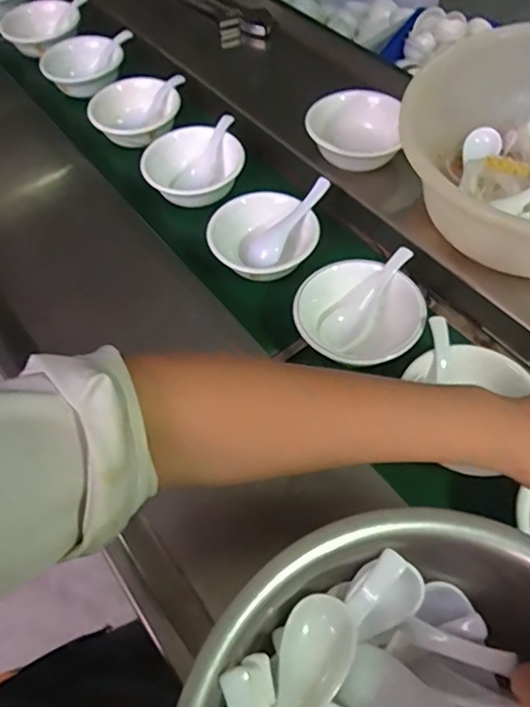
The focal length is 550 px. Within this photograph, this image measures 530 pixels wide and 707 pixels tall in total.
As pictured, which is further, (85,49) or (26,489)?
(85,49)

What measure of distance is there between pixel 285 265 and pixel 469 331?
7.37 inches

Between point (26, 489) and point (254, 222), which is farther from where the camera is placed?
point (254, 222)

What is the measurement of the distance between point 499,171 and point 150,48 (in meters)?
0.534

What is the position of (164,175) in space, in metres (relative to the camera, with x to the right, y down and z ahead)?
(-0.118, -0.208, 0.639)

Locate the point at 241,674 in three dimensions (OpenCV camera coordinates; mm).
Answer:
(-11, 154, 262)

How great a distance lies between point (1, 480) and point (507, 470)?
10.03 inches

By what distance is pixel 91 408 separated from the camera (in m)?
0.231

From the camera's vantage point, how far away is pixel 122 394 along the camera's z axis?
9.42 inches

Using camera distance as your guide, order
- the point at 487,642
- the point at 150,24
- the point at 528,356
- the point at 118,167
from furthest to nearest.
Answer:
the point at 150,24 > the point at 118,167 > the point at 528,356 > the point at 487,642

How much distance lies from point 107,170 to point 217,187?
169 mm

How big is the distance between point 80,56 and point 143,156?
0.844ft

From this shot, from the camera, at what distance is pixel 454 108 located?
56.8 cm

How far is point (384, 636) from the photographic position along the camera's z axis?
311mm

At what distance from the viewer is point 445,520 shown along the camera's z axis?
299mm

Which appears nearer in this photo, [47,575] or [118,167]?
[118,167]

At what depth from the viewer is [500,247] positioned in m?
0.497

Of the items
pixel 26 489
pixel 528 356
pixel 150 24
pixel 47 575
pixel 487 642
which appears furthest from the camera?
pixel 47 575

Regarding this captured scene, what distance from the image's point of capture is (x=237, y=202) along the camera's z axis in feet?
1.841

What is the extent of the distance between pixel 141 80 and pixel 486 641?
2.348ft

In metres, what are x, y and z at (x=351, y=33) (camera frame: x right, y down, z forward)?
(0.286, -1.060, 1.811)

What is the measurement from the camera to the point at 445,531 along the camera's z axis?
0.297 m

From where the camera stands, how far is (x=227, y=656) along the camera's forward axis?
0.261m
